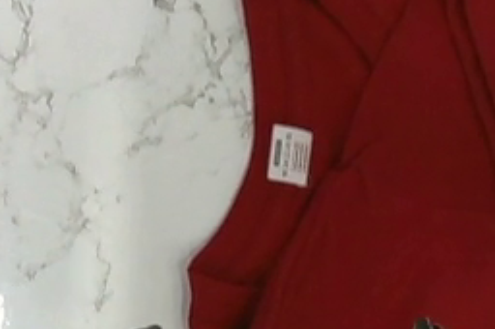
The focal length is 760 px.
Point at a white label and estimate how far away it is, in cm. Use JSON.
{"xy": [292, 142], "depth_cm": 35.5}
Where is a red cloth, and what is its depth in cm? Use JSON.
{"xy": [439, 24], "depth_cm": 37.9}
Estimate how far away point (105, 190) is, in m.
0.335
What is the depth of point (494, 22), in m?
0.384
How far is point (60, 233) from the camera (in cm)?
32.9
